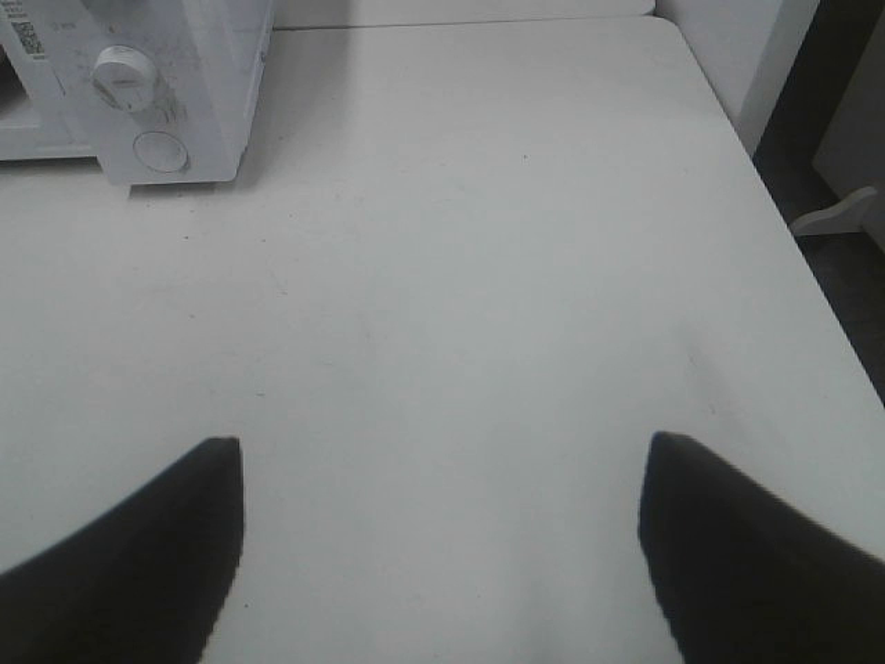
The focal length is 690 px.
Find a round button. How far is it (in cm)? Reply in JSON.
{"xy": [161, 151], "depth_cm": 49.3}
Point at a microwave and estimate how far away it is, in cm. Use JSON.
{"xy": [143, 86], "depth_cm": 43.8}
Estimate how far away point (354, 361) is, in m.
0.428
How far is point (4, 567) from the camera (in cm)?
35.0
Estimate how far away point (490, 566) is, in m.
0.343
